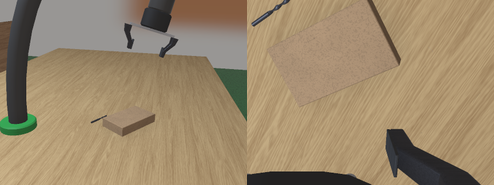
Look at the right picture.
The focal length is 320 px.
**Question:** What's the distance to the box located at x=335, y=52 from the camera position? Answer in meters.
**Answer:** 0.328 m

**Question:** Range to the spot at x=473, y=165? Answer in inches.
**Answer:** 15.0 in

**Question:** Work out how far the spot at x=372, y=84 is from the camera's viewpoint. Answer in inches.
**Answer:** 14.2 in

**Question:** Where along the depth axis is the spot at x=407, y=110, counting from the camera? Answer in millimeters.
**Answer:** 367 mm

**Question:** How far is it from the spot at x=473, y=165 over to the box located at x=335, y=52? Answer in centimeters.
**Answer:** 20.3 cm

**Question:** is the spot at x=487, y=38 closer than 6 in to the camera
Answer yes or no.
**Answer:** No

